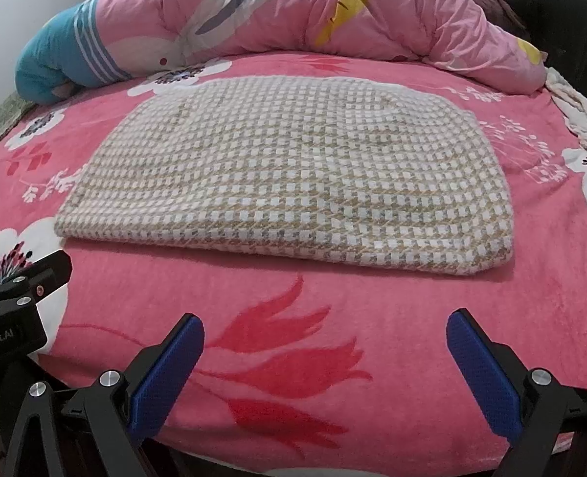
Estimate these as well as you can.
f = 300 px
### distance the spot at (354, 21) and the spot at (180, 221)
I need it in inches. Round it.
23 inches.

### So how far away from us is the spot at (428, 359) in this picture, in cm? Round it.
18 centimeters.

